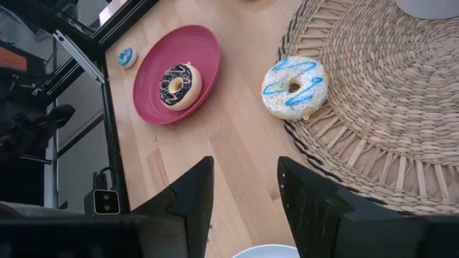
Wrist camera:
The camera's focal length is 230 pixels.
the cream sprinkled donut @ column 295, row 88 / the small teal-iced sprinkled donut @ column 128, row 54 distance: 41.5cm.
camera proximity the cream sprinkled donut @ column 295, row 88 vs the small teal-iced sprinkled donut @ column 128, row 54: The cream sprinkled donut.
estimated width of the cream sprinkled donut @ column 295, row 88: 7.9cm.
